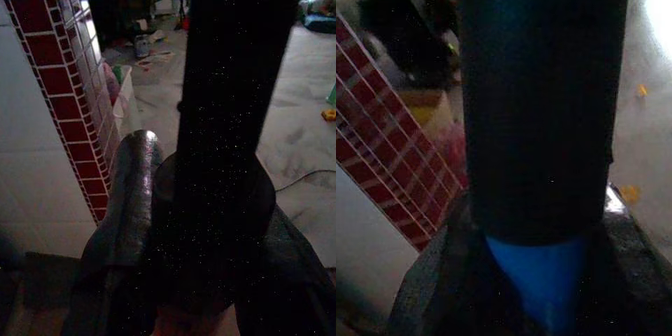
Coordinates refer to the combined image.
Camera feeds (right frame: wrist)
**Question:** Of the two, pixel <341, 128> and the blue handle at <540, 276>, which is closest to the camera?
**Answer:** The blue handle at <540, 276>

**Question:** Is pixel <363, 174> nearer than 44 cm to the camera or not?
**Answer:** No

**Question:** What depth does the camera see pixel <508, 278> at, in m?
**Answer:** 0.065 m

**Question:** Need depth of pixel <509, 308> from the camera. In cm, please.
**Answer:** 6.8 cm

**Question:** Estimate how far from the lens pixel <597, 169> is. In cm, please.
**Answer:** 6.0 cm

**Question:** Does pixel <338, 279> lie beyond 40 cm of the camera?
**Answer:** Yes

